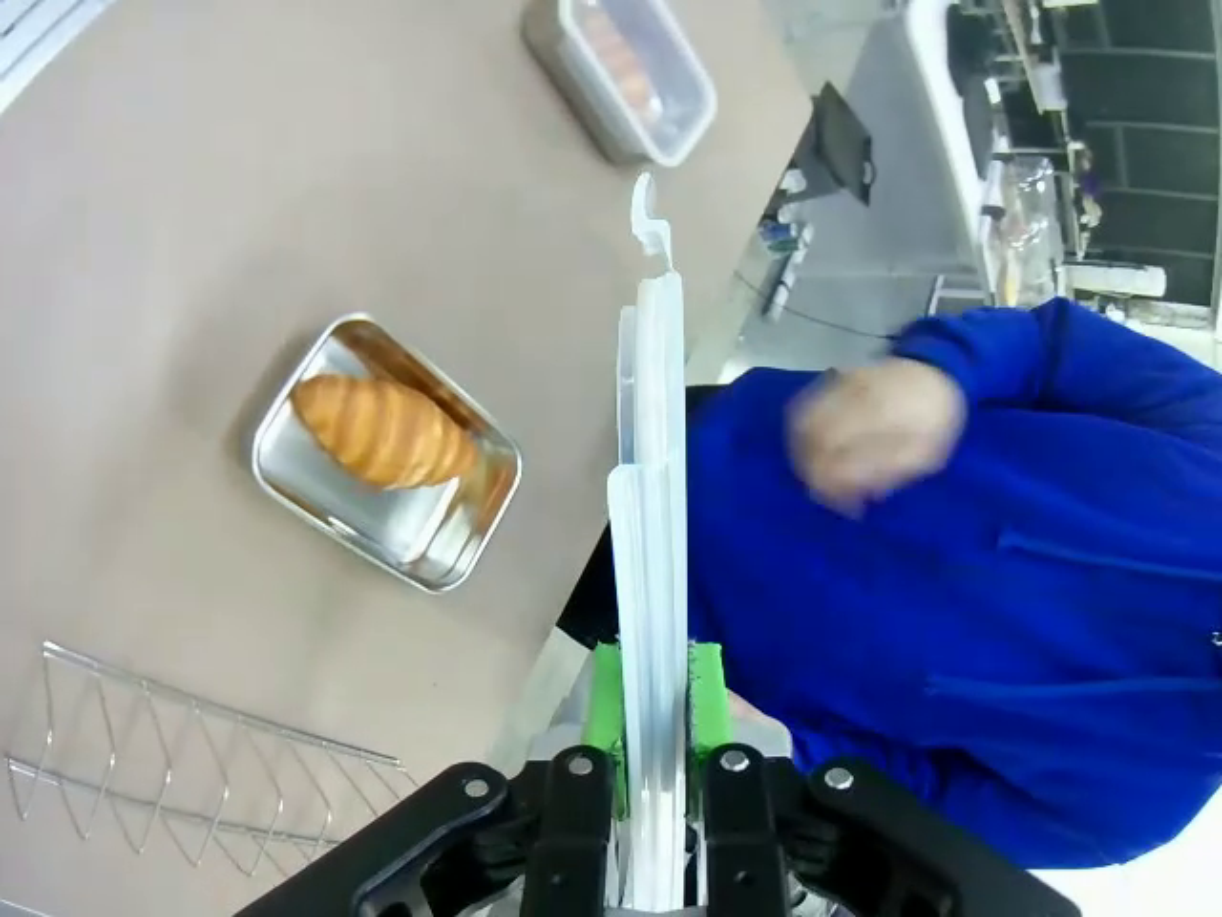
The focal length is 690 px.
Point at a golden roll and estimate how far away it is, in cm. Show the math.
Pixel: (379, 428)
Endpoints: (346, 469), (415, 390)
Span in pixels = √((415 − 346)² + (469 − 390)²) = 105 px
True span ≈ 7.0 cm
Distance = focal length × true span ÷ span in pixels = 690 × 7.0 ÷ 105 = 46.0 cm
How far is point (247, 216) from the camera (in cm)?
37.8
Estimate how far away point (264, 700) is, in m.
0.43
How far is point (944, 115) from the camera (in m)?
1.27
